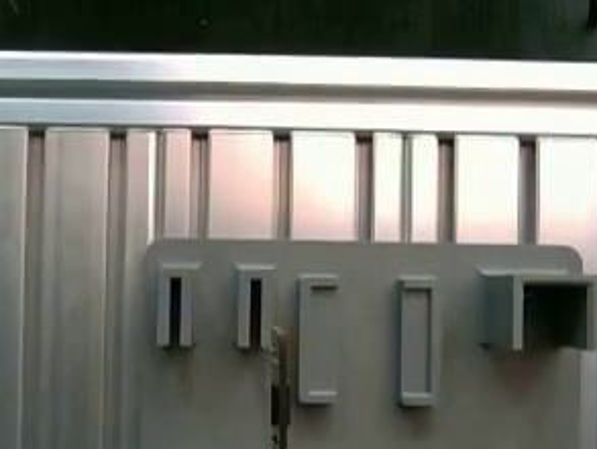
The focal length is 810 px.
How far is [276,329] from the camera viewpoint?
1.215 ft

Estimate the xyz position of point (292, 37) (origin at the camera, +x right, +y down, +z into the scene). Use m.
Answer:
(-0.011, -0.280, 1.241)

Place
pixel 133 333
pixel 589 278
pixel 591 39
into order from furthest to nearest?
pixel 591 39
pixel 133 333
pixel 589 278

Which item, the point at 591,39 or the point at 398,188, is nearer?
the point at 398,188

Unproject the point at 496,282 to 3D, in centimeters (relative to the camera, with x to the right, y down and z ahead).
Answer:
(8.9, 2.7, 37.5)

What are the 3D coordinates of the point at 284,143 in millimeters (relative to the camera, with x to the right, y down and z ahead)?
(-8, -39, 400)

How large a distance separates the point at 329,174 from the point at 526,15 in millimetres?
985

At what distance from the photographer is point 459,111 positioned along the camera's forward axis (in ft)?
1.324

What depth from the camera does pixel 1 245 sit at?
14.93 inches

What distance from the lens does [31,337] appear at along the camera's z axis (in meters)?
0.377

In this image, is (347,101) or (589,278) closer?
(589,278)

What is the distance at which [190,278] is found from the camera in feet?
1.175

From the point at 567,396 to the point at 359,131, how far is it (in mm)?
160

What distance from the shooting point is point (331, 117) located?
0.398 metres

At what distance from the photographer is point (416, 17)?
49.61 inches

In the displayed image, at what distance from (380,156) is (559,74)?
0.314 feet

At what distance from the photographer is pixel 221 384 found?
0.376 metres

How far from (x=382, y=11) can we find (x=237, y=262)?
0.951 metres

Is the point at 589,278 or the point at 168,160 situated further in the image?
the point at 168,160

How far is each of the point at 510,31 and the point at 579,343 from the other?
3.249ft

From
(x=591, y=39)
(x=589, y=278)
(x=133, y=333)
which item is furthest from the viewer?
(x=591, y=39)

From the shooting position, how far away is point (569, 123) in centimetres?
40.7

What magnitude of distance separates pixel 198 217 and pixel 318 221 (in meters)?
0.058
